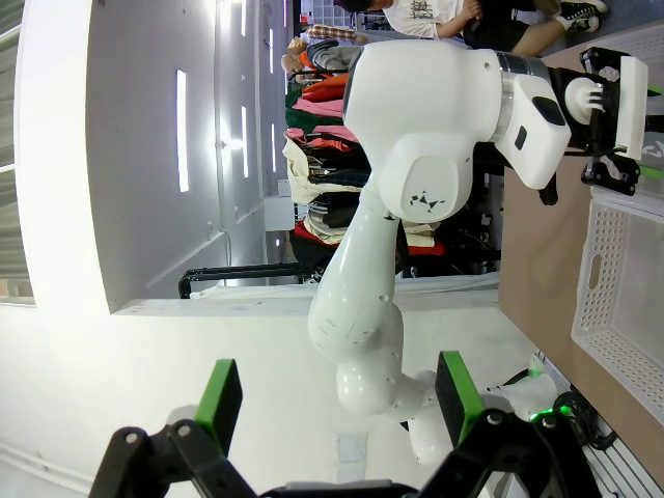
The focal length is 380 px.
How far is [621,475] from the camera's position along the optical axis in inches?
19.43

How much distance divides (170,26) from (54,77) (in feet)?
4.538

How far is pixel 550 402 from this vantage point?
0.765 metres

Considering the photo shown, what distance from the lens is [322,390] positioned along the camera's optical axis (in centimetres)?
191.1

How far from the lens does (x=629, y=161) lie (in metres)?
0.284

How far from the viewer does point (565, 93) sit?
0.244 m

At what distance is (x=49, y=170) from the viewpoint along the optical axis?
1.654 m

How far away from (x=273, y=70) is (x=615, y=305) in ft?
22.353

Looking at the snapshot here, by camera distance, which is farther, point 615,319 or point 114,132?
point 114,132

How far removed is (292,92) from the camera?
1904 millimetres

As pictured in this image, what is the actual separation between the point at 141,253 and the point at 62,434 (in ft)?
4.931

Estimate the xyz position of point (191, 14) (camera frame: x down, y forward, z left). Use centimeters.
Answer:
(-232.9, 293.1, 137.6)

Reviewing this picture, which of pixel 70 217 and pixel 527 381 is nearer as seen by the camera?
pixel 527 381

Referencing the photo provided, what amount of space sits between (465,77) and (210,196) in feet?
12.344

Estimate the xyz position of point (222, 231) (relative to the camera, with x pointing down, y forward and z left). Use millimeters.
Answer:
(-258, 4083, 1243)

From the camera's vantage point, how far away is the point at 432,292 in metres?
2.127

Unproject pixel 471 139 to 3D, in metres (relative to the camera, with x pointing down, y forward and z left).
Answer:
(-0.097, 0.293, -0.116)

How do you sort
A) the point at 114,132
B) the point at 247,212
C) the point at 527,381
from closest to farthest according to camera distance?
the point at 527,381 < the point at 114,132 < the point at 247,212

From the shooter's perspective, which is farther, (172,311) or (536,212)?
(172,311)

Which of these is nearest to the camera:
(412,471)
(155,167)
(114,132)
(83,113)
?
(83,113)

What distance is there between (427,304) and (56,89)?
7.917 feet

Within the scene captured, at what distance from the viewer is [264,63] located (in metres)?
5.685

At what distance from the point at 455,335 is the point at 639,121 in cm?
184.6
